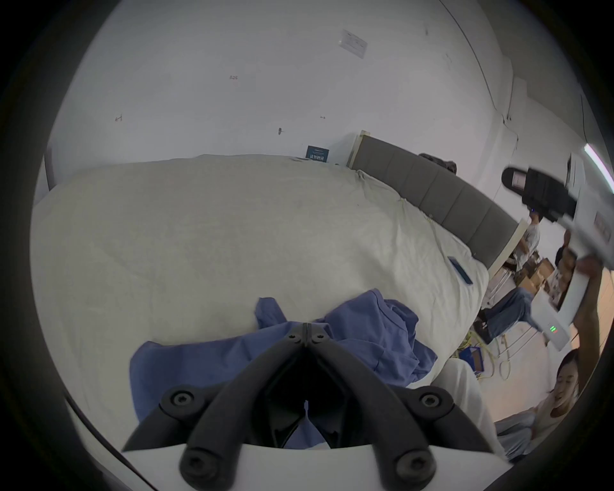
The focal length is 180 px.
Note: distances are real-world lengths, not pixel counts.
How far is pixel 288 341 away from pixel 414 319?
27.6 centimetres

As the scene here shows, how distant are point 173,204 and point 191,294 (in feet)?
0.96

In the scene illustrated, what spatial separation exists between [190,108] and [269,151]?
552 millimetres

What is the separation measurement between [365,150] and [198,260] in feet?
4.08

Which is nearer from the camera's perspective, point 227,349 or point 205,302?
point 227,349

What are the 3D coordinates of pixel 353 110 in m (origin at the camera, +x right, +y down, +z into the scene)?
(0.330, -0.980, 1.040)

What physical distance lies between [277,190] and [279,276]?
1.215 feet

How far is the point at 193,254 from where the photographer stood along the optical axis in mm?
288

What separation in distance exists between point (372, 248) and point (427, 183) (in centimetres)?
63.5

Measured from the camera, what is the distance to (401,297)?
0.36 metres

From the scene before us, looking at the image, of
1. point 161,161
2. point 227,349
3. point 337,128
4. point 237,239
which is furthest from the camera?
point 337,128

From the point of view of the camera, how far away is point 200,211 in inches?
15.28

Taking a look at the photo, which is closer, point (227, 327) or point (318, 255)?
point (227, 327)

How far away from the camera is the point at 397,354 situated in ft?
0.70

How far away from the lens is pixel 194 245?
30.4cm

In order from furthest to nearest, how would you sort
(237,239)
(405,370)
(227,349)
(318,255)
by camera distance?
(318,255)
(237,239)
(405,370)
(227,349)

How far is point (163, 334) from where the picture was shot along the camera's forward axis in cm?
17.1

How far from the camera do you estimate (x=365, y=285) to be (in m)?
0.36

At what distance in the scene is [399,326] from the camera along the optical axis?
256 mm

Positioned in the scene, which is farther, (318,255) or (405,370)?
(318,255)

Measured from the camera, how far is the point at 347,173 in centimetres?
104.7

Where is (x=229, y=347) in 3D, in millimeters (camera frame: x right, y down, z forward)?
(-83, 108, 162)

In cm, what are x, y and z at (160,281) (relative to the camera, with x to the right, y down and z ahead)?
(-23.5, 5.7, 22.4)
